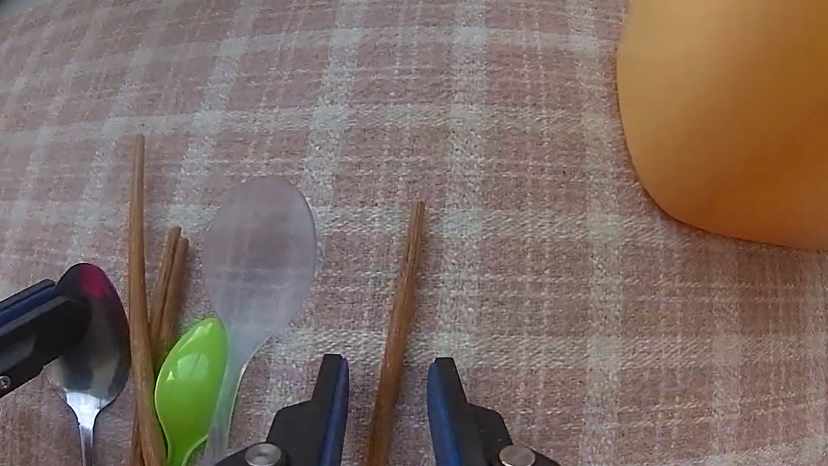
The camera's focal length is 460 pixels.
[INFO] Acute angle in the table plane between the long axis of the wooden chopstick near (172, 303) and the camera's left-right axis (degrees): 86
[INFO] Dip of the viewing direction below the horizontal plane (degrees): 71
